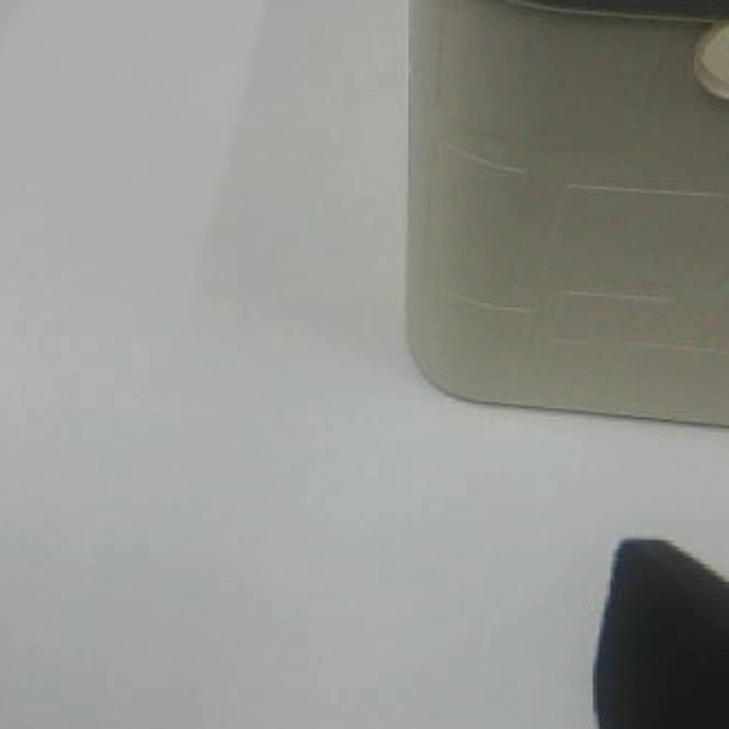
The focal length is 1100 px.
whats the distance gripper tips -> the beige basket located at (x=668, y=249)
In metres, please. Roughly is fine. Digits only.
0.26
